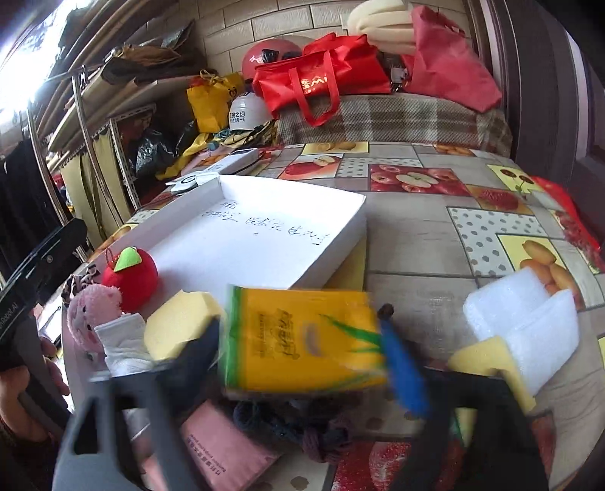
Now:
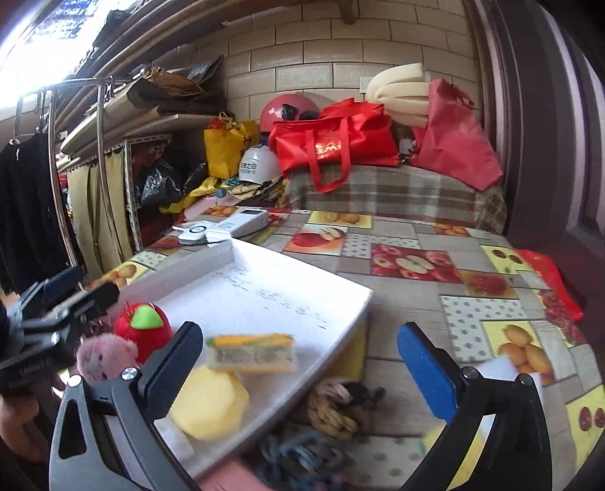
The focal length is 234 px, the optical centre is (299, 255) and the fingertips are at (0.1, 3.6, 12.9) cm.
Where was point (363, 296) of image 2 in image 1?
[357, 202]
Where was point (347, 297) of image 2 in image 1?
[340, 205]
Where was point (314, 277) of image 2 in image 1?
[304, 192]
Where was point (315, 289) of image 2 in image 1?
[306, 205]
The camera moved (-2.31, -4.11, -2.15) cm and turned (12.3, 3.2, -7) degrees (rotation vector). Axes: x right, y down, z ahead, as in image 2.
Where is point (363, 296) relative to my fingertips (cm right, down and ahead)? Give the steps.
Match in image 1: (357, 202)
Lens distortion: too large to triangulate
Depth: about 25.1 cm
Right of the camera: about 7.0 cm
Down from the camera: about 4.5 cm
From the fingertips = (right, down, depth) - fingertips = (7.0, 4.5, 25.1) - (0.1, 3.6, 12.9) = (6.9, 0.9, 12.2) cm
If I closed now, would that point be between the fingertips? no
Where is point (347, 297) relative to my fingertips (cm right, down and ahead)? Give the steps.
Match in image 1: (340, 205)
Lens distortion: small
Without the rotation = (340, 205) rotated by (-12.3, -3.2, 7) degrees = (329, 260)
Parallax in y = 260 - 297 = -37 px
Pixels from centre = 260 - 255 = 5 px
Depth = (focal length * move down - pixels from centre * move ahead) / parallax = (234 * (-4.11) - 5 * (-2.15)) / (-37) = (-961.74 - (-10.75)) / (-37) = -950.99 / (-37) = 25.7 cm
Right of the camera = (x - centre x) * depth / focal length = (347 - 299) * 25.7 / 234 = 5.3 cm
Down from the camera = (y - centre y) * depth / focal length = (297 - 255) * 25.7 / 234 = 4.6 cm
From the fingertips = (right, down, depth) - fingertips = (5.3, 4.6, 25.7) - (0.1, 3.6, 12.9) = (5.2, 1.0, 12.8) cm
If I closed now, would that point be between the fingertips? no
